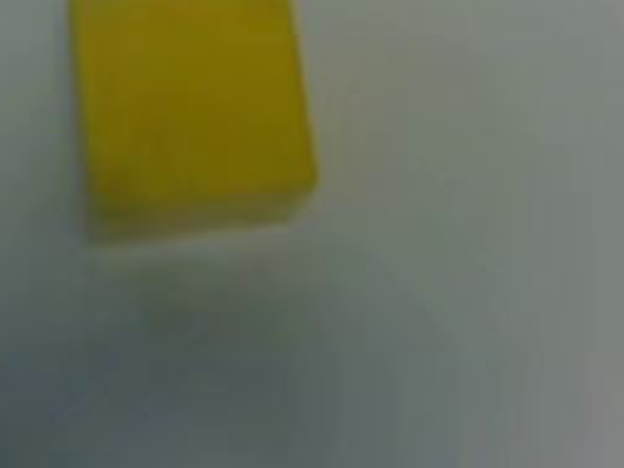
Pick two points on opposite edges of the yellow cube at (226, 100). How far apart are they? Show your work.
Real size ≈ 4.1 cm
Opposite edges: (83, 116), (304, 92)
Size in the image = sqrt((304 - 83)^2 + (116 - 92)^2) = 222 px
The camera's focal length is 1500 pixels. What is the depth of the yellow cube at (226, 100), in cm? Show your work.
Depth = focal length * real size / size in the image = 1500 * 4.1 / 222 = 27.7 cm
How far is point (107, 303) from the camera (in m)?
0.309
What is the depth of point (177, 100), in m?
0.274
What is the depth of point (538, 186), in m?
0.319
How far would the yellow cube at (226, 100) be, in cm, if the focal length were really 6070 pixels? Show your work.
Depth = focal length * real size / size in the image = 6070 * 4.1 / 222 = 112.1 cm
